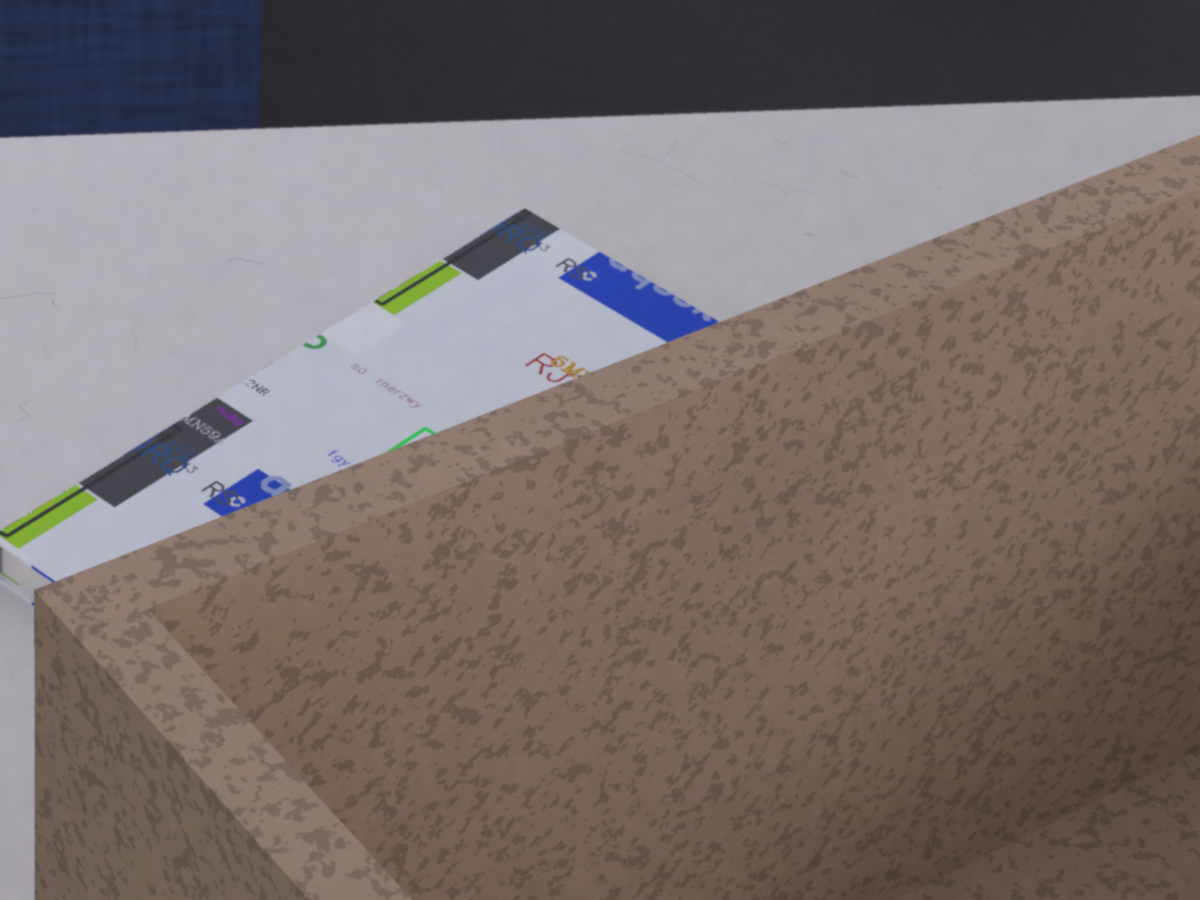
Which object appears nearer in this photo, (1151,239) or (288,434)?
(1151,239)

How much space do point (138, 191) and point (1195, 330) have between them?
327 millimetres

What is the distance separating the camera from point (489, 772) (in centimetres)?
73.9

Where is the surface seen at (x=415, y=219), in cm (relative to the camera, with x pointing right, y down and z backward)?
(-4.6, -5.8, -102.8)

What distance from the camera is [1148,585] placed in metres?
0.844

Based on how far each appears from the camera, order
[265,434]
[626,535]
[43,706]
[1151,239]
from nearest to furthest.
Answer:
[43,706], [626,535], [1151,239], [265,434]

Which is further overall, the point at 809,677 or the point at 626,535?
the point at 809,677

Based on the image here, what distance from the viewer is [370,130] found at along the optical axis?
105.6cm

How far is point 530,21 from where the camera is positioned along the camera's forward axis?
93.84 inches

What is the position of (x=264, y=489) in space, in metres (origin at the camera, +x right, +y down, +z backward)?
(-0.076, 0.009, -0.925)

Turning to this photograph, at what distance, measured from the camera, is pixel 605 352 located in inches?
38.34

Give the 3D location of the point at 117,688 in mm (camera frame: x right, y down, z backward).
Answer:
(-76, 37, -643)

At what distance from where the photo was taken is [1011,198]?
3.468 ft

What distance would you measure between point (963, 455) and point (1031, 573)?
49 mm

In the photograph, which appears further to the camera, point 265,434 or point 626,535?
point 265,434

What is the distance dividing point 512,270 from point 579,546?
0.285 meters

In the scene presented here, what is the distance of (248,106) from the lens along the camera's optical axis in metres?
2.072

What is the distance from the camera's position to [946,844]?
2.803 ft

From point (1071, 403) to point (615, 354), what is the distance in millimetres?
206

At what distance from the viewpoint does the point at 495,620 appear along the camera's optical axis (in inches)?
28.13

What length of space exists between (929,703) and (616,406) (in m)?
0.141

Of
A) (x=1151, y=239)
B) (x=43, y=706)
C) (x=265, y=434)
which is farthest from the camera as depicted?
(x=265, y=434)

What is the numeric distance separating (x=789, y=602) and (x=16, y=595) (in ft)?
0.711
